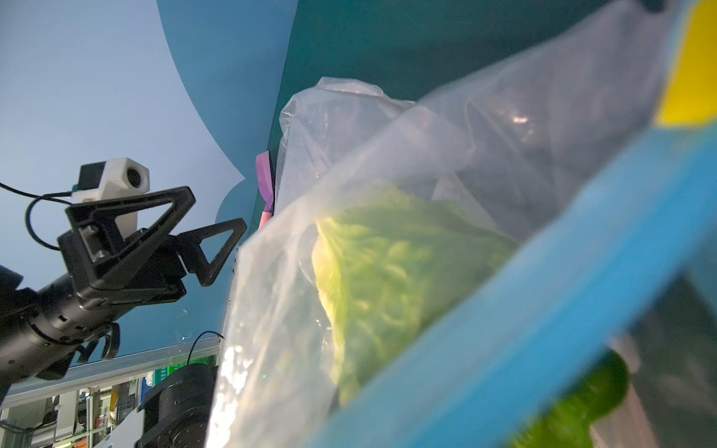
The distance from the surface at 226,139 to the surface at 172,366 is 53.6 centimetres.
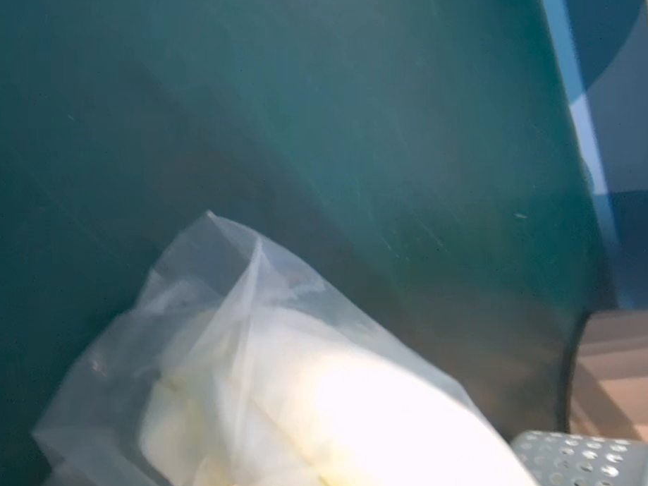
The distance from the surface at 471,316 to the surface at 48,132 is 28.4 centimetres.
